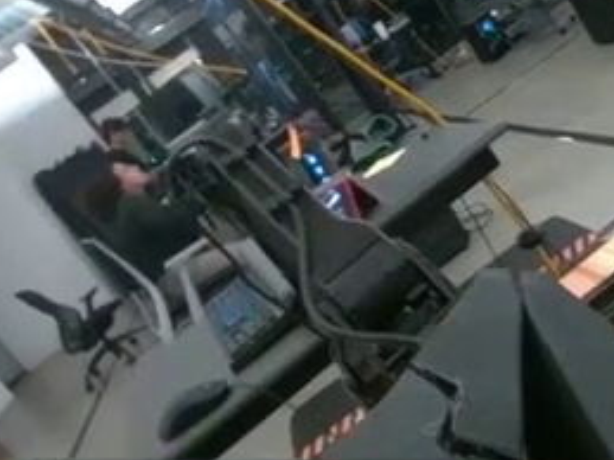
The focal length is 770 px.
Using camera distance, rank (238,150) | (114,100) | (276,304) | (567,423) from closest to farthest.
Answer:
(567,423) < (238,150) < (276,304) < (114,100)

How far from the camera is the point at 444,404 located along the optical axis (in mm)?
68

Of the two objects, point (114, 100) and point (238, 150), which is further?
point (114, 100)

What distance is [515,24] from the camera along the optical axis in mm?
6118

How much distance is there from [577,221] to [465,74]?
329.8 centimetres

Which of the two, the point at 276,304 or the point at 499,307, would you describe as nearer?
the point at 499,307

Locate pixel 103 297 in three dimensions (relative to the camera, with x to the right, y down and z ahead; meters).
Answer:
(-1.450, 0.482, 6.073)

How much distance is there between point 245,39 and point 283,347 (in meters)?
0.535

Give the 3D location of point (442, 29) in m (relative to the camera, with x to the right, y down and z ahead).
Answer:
(1.079, -1.599, 5.995)

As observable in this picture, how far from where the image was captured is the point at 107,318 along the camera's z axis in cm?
590.5

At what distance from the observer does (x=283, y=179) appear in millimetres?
665

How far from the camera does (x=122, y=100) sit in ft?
18.831

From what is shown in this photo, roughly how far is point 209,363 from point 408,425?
1.273 metres

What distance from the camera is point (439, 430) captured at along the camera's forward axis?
6.3 cm

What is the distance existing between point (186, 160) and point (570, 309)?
66.8 centimetres

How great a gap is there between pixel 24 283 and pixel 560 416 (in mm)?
6254

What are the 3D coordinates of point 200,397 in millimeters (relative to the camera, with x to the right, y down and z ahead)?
(-153, 250, 1233)

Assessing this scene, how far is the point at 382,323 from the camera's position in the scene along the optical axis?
0.604 meters

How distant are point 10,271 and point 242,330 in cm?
499.9

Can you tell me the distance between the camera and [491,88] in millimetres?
6048

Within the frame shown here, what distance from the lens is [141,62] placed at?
220.15 inches

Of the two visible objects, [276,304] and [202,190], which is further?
[276,304]

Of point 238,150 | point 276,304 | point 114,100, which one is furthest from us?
point 114,100
